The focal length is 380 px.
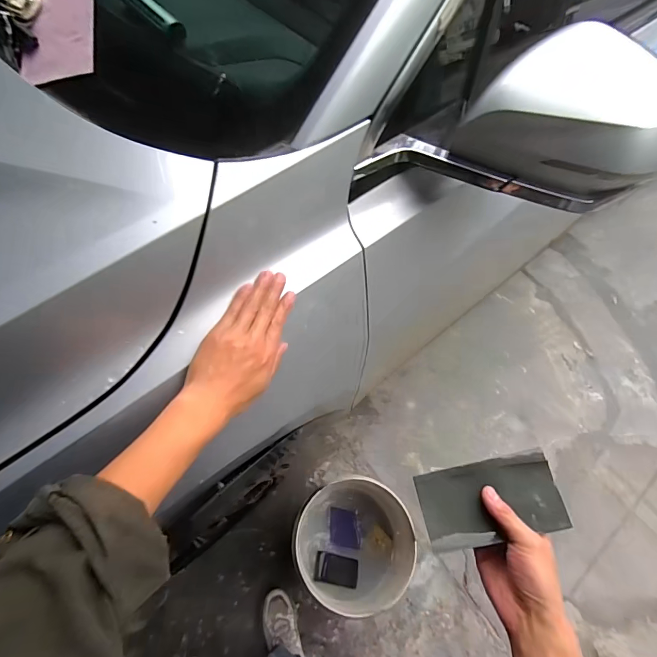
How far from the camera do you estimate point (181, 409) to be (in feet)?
1.22

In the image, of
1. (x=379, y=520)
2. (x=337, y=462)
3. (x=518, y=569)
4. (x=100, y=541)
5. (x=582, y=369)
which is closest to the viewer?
(x=100, y=541)

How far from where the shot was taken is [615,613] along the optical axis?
127.3cm

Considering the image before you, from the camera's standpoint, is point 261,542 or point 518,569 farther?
point 261,542

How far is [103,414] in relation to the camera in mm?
398

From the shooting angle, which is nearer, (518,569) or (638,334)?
(518,569)

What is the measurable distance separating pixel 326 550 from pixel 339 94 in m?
1.07

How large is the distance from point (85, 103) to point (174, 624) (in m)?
1.38

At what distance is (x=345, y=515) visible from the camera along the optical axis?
1146 mm

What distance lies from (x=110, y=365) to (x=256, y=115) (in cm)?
32.6

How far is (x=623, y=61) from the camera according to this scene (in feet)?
1.35

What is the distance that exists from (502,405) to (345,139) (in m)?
1.40

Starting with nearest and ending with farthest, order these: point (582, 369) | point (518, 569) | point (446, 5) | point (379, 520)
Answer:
point (518, 569) < point (446, 5) < point (379, 520) < point (582, 369)

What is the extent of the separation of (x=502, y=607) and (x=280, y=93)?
584 mm

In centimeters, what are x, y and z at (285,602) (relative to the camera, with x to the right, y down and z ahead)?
(-12.9, 82.9, 116.1)

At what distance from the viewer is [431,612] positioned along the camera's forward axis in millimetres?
1234

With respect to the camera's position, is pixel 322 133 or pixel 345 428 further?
pixel 345 428

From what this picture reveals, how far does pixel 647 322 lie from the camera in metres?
1.77

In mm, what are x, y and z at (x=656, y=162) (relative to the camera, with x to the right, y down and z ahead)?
(377, -191, 440)

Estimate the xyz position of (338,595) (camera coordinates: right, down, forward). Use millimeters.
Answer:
(25, 706, 1014)

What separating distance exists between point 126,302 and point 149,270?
4.1 centimetres

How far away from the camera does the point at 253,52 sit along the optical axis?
0.49 meters

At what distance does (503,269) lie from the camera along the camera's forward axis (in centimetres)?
117.0
